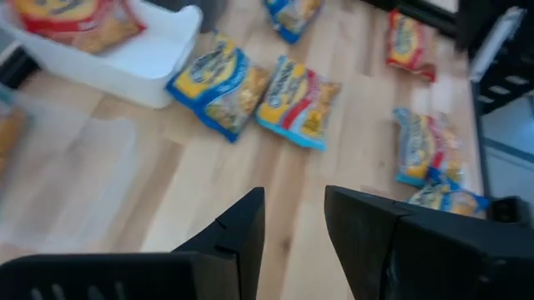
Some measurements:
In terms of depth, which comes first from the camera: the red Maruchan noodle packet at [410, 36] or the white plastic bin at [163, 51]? The white plastic bin
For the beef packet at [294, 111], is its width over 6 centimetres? Yes
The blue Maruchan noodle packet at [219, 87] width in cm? 10.5 centimetres
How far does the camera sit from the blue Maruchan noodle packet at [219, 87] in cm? 36.9 centimetres
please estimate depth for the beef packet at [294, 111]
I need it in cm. 40.4 centimetres
